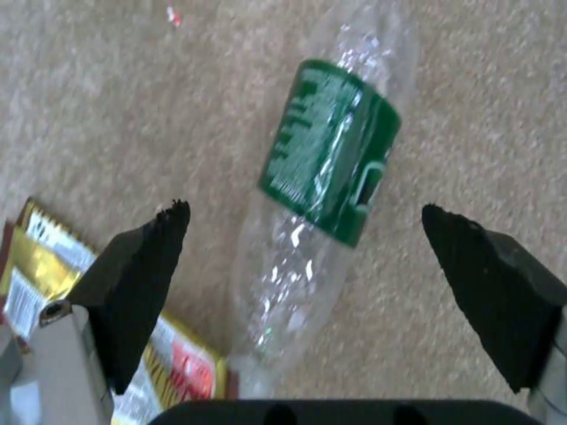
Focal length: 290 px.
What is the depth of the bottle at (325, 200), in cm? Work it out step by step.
Actual span ≈ 5.5 cm
Endpoints: (260, 177), (366, 215)
Apparent span = √((366 - 260)² + (215 - 177)²) = 113 px
Distance = focal length · actual span / apparent span = 290 · 5.5 / 113 = 14.1 cm
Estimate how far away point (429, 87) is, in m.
0.190
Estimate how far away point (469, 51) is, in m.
0.190
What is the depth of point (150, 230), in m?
0.097
